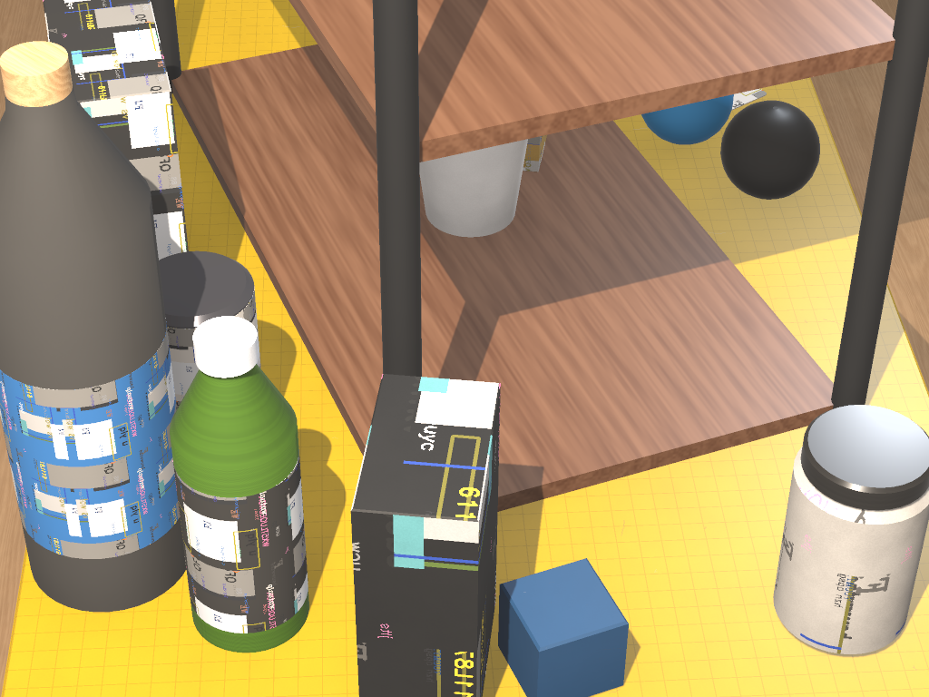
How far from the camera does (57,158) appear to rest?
0.86m

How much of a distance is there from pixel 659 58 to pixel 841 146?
1.70m

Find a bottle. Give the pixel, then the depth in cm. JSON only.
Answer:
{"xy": [239, 495], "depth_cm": 92.2}

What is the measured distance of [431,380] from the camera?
0.92 m

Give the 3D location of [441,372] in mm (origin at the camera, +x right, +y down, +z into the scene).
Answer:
(-14, 14, 1149)

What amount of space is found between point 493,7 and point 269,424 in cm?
25.2

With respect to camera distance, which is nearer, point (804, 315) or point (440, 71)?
point (440, 71)

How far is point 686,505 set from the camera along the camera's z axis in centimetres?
107.9

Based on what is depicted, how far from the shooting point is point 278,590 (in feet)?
3.19

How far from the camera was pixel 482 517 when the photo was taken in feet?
2.85

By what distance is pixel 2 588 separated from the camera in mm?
1962

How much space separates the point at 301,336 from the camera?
1190 mm

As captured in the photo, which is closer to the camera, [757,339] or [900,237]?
[757,339]

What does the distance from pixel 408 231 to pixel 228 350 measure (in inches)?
4.08

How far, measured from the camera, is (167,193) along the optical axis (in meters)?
1.07

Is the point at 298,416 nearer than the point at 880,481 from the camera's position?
No

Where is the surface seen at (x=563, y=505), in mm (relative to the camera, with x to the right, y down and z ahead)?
(56, 88, 1079)

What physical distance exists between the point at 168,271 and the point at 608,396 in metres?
0.27
